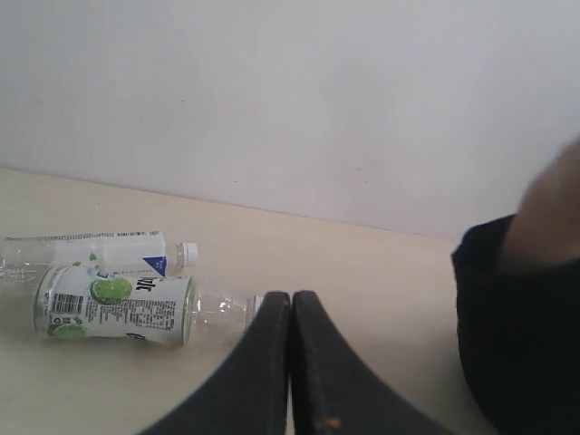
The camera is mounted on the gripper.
Input: Are the camera and point x=344, y=126 less than 1.3 meters apart?
Output: Yes.
Input: distance camera point x=121, y=198
(in m) Round it.
Output: 0.74
Input: depth check: point x=37, y=340 vs point x=165, y=164, which is farther
Output: point x=165, y=164
Input: Could you work out the distance between point x=121, y=198 and point x=71, y=92, in m? Round it.
Output: 0.18
Input: Tell me the distance between the camera and point x=57, y=32. (in m) Round it.
Output: 0.67
Input: Which object has the greater depth, point x=311, y=384 or point x=71, y=92?
Output: point x=71, y=92
